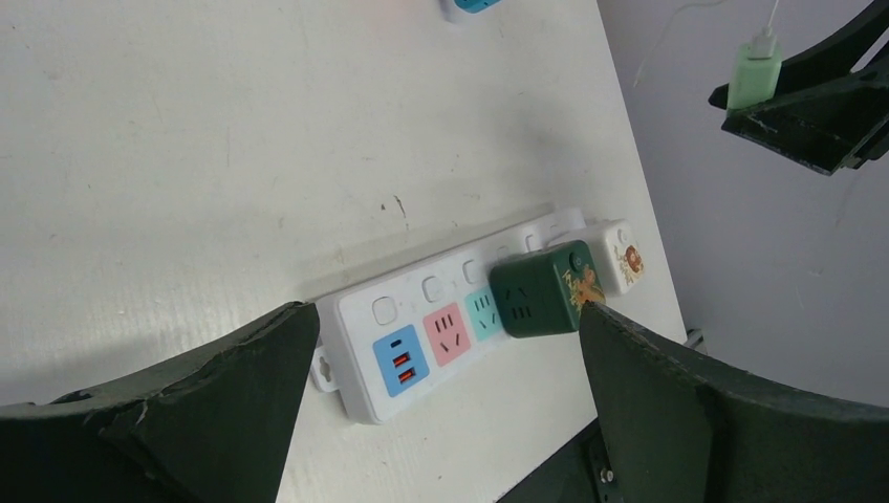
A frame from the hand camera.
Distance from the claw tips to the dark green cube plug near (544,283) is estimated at 6.8 inches.
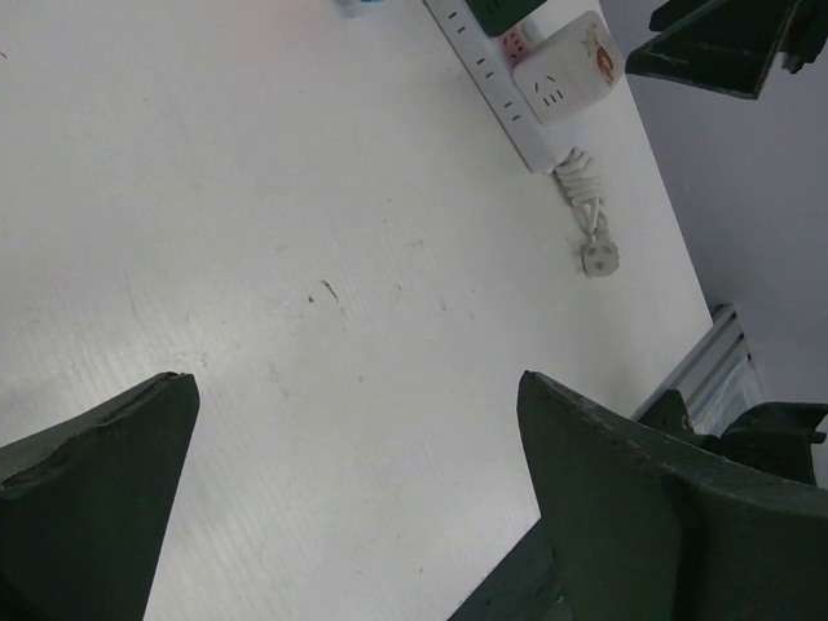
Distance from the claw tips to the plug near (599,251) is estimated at 17.3 inches.
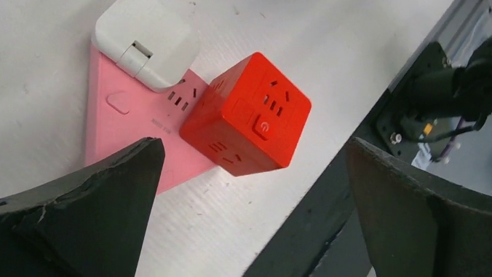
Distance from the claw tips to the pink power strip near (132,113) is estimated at 4.1 inches.
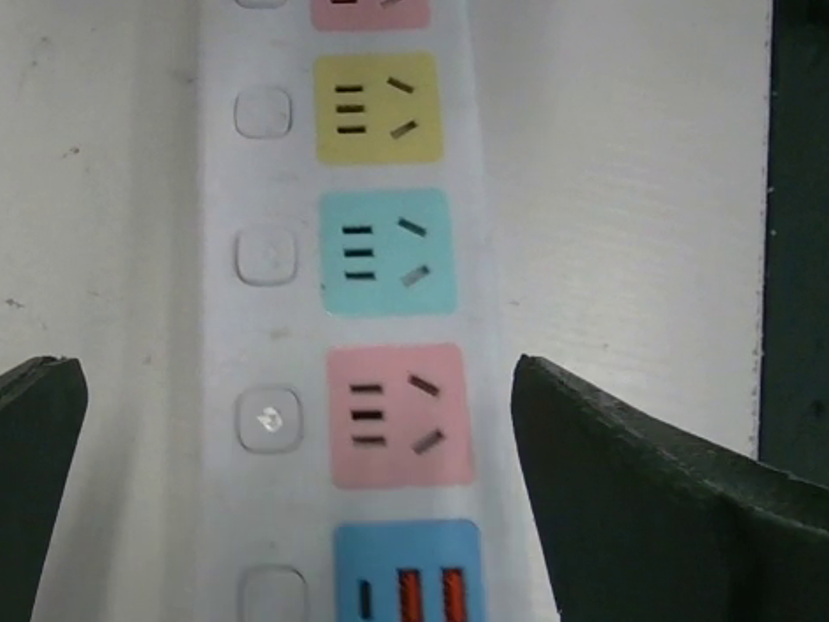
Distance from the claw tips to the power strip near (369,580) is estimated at 2.2 inches.
